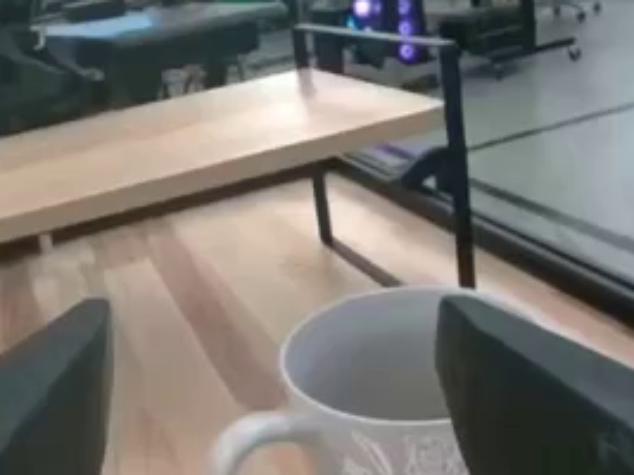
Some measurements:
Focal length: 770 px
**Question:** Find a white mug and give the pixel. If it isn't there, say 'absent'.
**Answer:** <392, 450>

